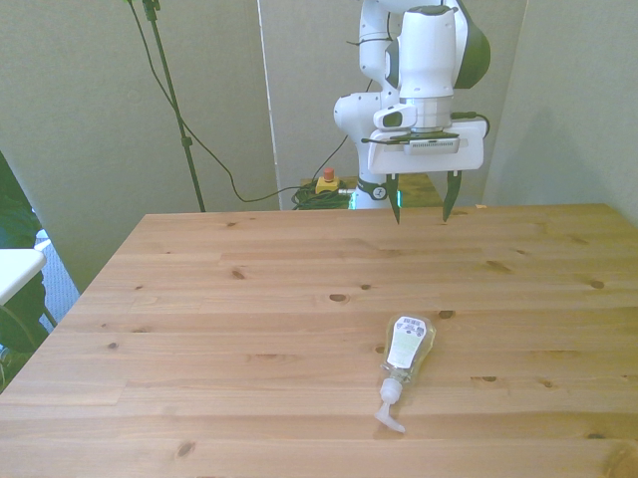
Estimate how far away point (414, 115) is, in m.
0.63
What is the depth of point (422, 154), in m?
0.68
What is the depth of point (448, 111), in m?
0.63
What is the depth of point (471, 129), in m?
0.66
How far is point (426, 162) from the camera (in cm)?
68.3
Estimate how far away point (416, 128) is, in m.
0.64
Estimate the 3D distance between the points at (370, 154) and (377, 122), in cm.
5.6
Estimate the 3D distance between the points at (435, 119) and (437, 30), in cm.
12.6
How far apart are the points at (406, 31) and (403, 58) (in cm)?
3.7
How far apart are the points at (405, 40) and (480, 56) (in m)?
0.15
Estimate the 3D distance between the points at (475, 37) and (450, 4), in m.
0.11
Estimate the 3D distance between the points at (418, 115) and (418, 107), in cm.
1.2
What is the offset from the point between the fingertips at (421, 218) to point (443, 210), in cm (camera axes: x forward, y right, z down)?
-0.7, 4.0, -1.5
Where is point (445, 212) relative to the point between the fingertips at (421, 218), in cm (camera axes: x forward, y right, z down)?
-1.9, 3.9, -1.0
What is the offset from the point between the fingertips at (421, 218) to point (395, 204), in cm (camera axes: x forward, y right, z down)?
-2.0, -5.3, -2.5
